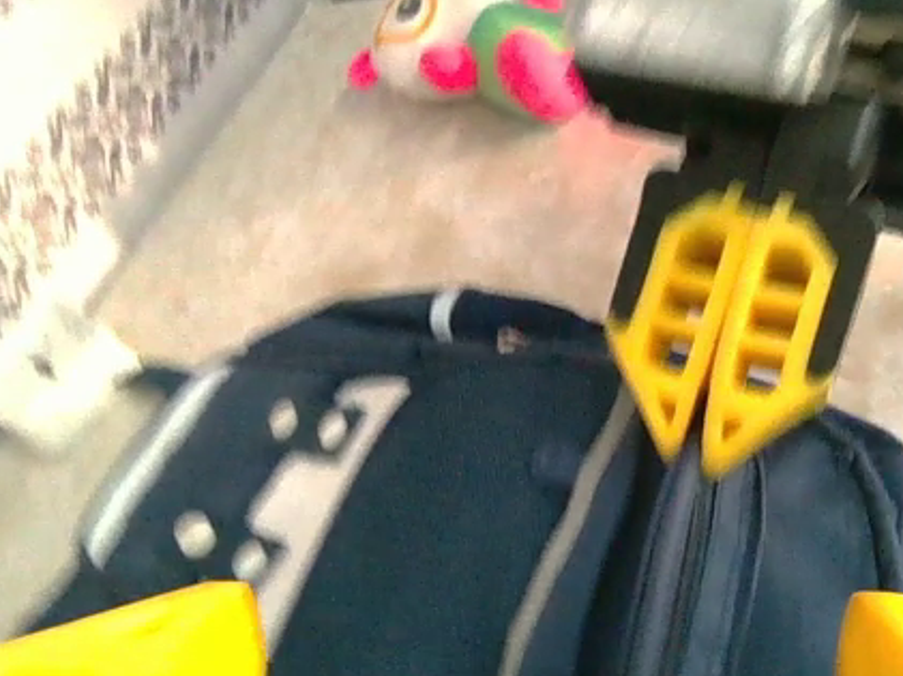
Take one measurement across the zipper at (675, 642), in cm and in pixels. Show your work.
Real size ≈ 2.4 cm
Edges: (630, 633), (737, 655)
Size in the image = √((737 − 630)² + (655 − 633)²) = 109 px
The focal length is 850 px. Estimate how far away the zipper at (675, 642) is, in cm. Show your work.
Depth = focal length × real size / size in the image = 850 × 2.4 / 109 = 18.7 cm
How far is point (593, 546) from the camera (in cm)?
20.8
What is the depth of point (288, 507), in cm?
32.2
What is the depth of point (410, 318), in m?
0.417
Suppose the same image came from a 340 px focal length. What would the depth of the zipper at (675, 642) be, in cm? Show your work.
Depth = focal length × real size / size in the image = 340 × 2.4 / 109 = 7.5 cm
